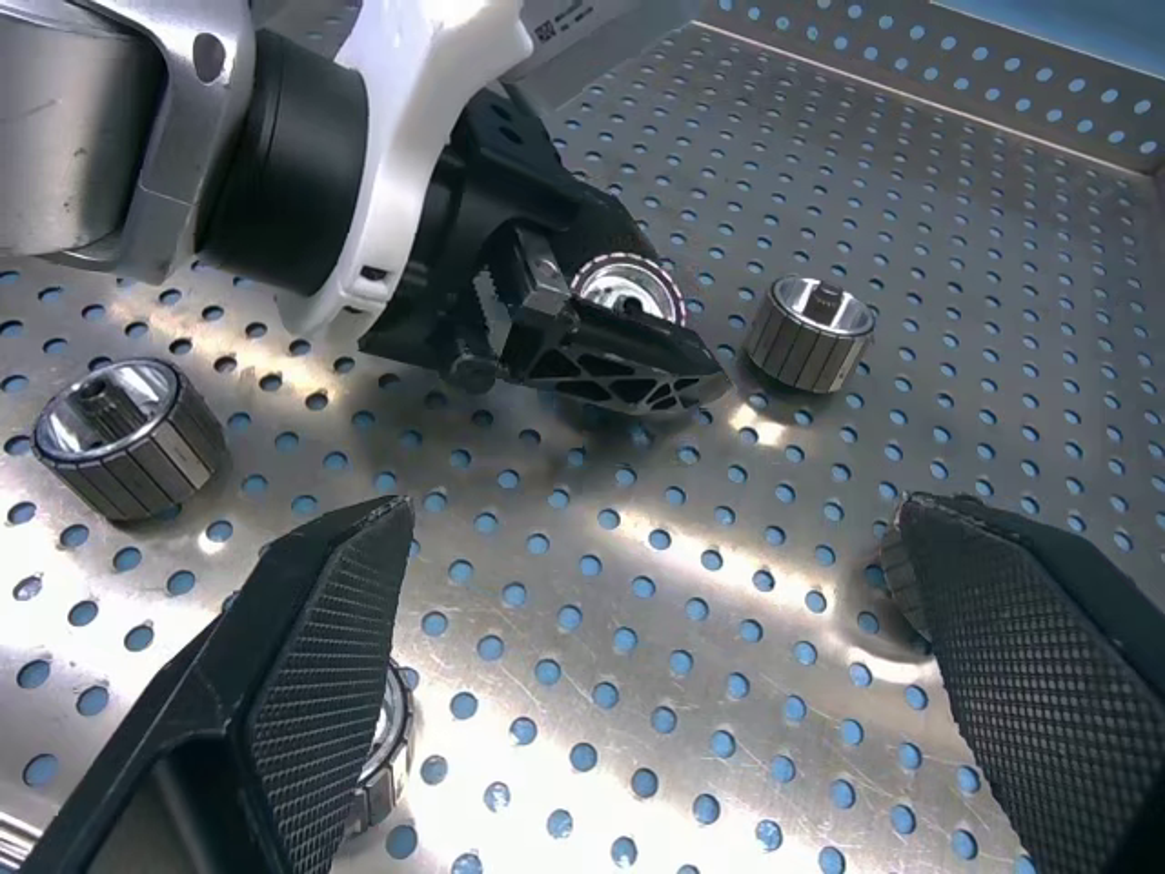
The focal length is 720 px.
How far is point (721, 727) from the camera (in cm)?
17.8
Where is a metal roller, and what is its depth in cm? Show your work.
Pixel: (810, 332)
Endpoints: (761, 308), (859, 362)
Apparent span = √((859 - 761)² + (362 - 308)²) = 112 px
Actual span ≈ 3.7 cm
Distance = focal length · actual span / apparent span = 720 · 3.7 / 112 = 23.8 cm
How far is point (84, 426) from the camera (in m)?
0.173
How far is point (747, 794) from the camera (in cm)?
17.1
